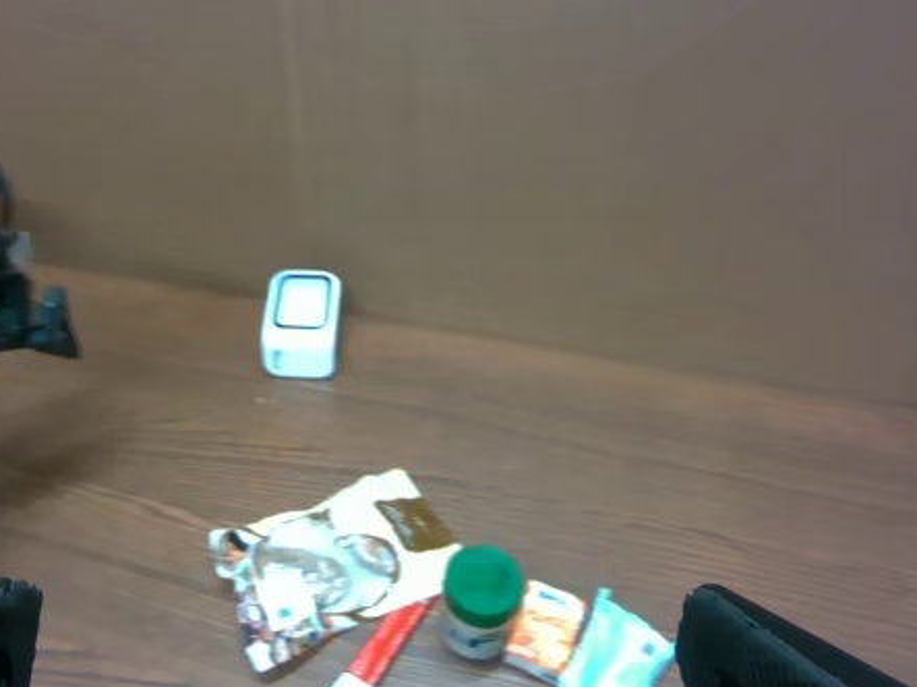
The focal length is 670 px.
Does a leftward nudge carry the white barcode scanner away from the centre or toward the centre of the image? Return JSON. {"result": "away from the centre"}
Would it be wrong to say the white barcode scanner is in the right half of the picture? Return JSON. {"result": "yes"}
